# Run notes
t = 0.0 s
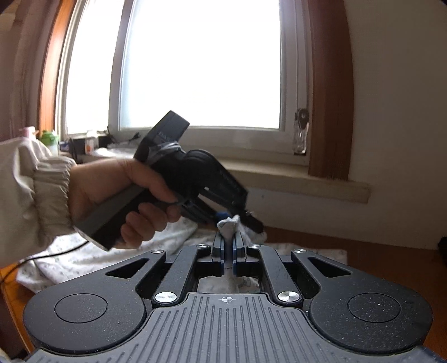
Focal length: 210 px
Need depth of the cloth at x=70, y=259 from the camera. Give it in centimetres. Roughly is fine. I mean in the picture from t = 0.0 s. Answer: About 23 centimeters.
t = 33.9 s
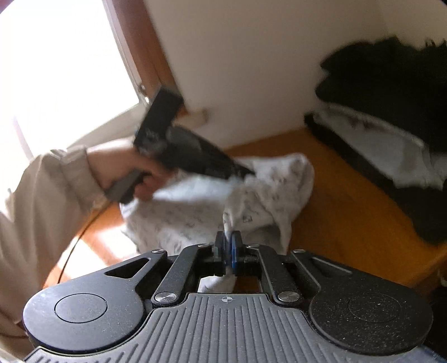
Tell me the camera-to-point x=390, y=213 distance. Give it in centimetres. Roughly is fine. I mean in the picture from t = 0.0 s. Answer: About 29 centimeters.
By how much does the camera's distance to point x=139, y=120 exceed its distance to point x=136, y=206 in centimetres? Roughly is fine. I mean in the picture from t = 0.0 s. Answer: About 42 centimeters.
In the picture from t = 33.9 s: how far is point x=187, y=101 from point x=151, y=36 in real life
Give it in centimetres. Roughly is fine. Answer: About 19 centimeters.
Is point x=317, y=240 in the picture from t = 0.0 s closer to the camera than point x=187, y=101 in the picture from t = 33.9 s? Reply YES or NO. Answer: YES.
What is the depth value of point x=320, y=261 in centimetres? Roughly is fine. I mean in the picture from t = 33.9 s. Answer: About 7 centimeters.
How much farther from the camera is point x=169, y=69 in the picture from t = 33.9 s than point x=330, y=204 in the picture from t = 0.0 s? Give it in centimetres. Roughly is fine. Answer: 8 centimeters.
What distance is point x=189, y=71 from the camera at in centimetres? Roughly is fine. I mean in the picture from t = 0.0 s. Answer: About 48 centimeters.
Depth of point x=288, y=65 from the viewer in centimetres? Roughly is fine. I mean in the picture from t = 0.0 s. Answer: About 37 centimeters.
